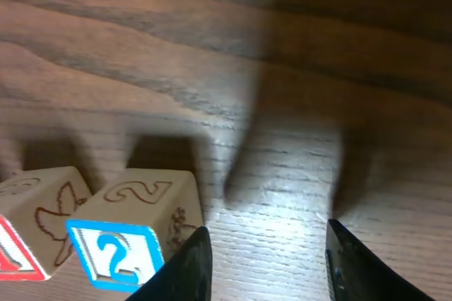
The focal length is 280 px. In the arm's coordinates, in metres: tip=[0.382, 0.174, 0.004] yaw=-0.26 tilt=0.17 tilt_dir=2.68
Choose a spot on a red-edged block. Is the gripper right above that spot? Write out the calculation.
Red-edged block: at (13, 265)
Going straight down, the gripper lands at: (266, 222)
Error right in the picture ≈ -0.083 m
Error up in the picture ≈ -0.006 m
Picture right, in the arm's axes = (cos(yaw), sin(yaw)) = (cos(-0.26), sin(-0.26)) = (0.966, -0.257)
Picture up, in the arm's axes = (-sin(yaw), cos(yaw)) = (0.257, 0.966)
Move = error right × picture right + error up × picture up = -0.083 × (0.966, -0.257) + (-0.006) × (0.257, 0.966) = (-0.082, 0.016) m
New position = tip + move = (0.382, 0.174) + (-0.082, 0.016) = (0.300, 0.190) m
Length of the move = √((-0.082)² + 0.016²) = 0.084 m
Lined up (within 0.02 m)? 0.084 ≥ 0.02, so no
